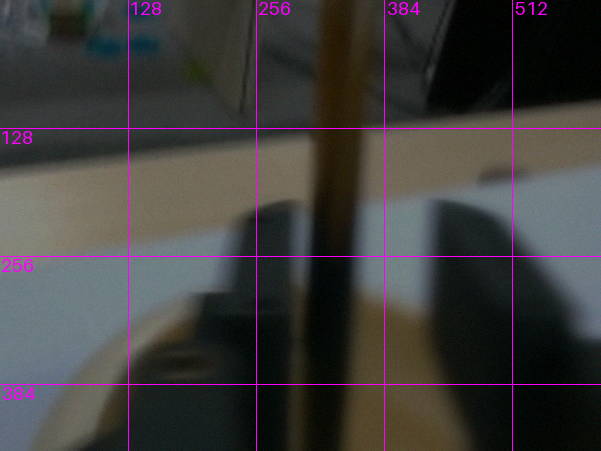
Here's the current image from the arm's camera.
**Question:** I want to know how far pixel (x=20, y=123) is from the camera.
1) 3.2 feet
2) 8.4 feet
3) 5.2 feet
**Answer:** 3

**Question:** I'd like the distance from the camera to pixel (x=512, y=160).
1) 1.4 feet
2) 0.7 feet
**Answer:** 1

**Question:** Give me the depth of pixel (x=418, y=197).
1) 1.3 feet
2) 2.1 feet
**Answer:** 1

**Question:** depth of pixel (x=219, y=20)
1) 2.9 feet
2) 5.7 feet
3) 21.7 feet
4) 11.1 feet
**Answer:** 2

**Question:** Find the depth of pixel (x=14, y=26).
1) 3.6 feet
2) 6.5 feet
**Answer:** 2

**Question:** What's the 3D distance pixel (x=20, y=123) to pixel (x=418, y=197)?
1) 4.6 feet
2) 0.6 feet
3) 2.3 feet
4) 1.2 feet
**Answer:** 1

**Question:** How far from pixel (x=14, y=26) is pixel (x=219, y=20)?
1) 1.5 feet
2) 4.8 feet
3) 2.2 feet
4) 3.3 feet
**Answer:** 3

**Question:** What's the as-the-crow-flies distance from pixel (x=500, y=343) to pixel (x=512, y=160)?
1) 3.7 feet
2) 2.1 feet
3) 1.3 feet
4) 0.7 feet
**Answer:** 3

